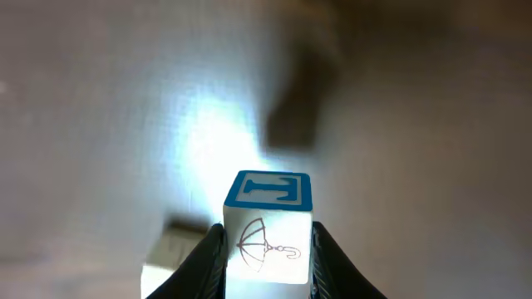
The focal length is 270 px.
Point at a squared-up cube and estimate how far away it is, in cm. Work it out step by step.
Location: (268, 200)
Edge pixels: (265, 280), (269, 172)
Size in pixels = √((269 − 265)² + (280 − 172)²) = 108 px
Physical size ≈ 3.8 cm
Distance from the camera = focal length × physical size ÷ size in pixels = 270 × 3.8 ÷ 108 = 9.5 cm
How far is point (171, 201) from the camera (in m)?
0.164
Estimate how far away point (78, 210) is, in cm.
17.4
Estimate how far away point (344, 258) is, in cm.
7.0
